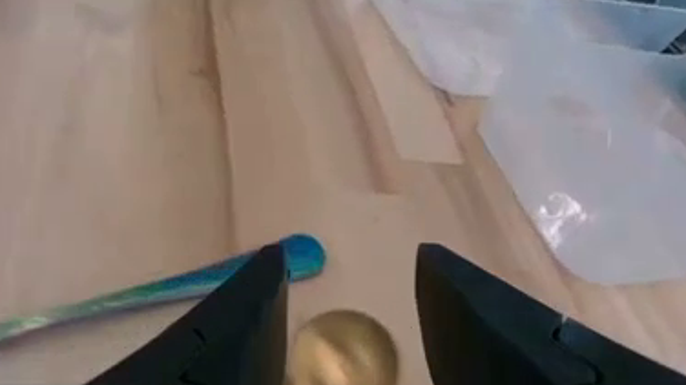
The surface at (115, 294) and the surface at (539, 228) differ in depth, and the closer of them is the surface at (115, 294).
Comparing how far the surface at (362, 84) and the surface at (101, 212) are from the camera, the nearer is the surface at (101, 212).
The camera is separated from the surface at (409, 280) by 266 mm.
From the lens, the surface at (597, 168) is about 292 mm away.
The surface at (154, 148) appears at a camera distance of 262 mm.
